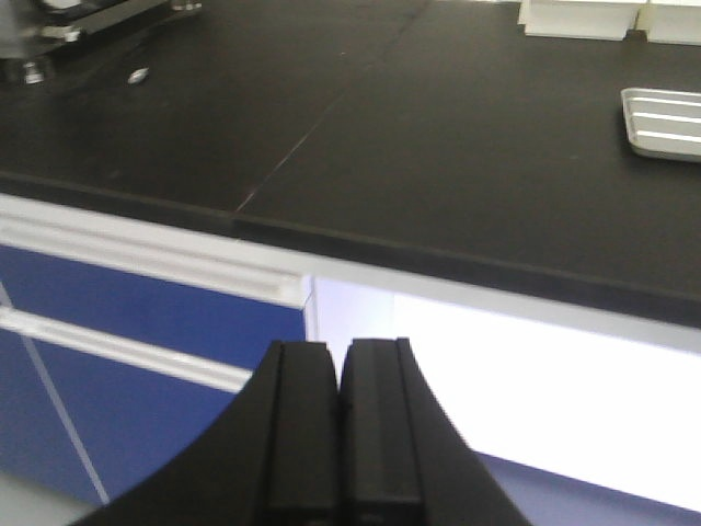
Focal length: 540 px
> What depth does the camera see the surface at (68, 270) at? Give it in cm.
about 58 cm
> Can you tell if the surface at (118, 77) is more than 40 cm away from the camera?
yes
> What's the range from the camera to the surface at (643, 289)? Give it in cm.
about 34 cm
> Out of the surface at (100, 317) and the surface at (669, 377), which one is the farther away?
the surface at (669, 377)
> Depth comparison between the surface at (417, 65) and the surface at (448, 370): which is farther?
the surface at (448, 370)
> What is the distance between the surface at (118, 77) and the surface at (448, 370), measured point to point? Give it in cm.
about 73 cm
